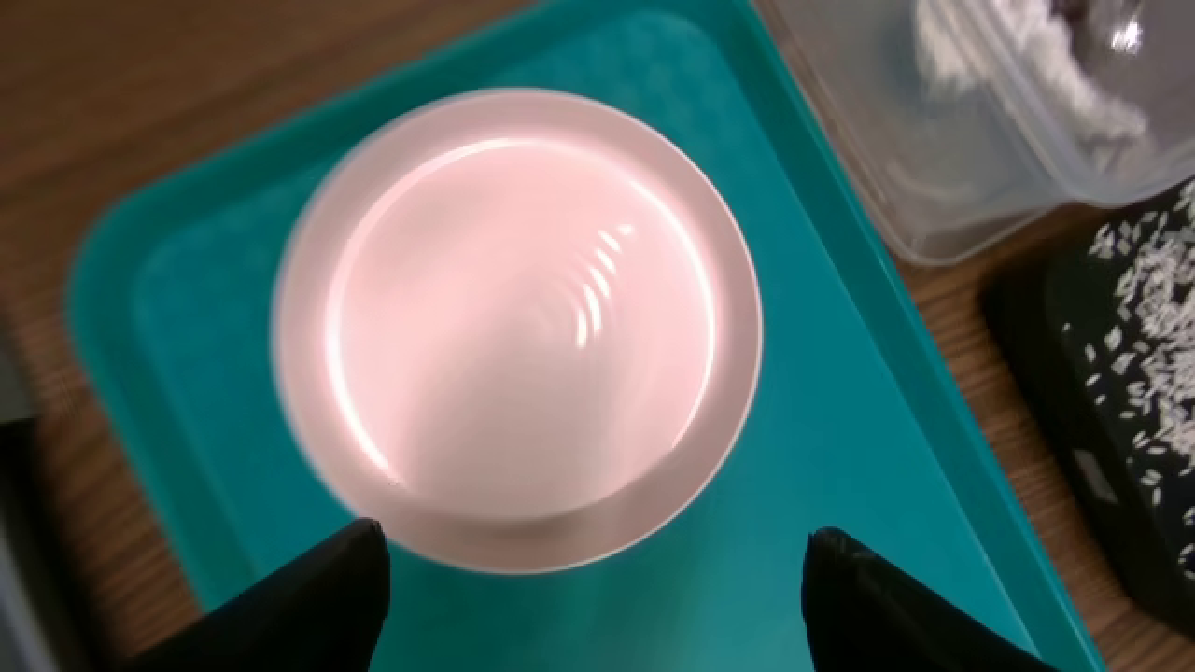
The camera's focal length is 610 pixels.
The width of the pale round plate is 0.192 m.
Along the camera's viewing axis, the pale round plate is 0.247 m out.
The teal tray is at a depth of 0.260 m.
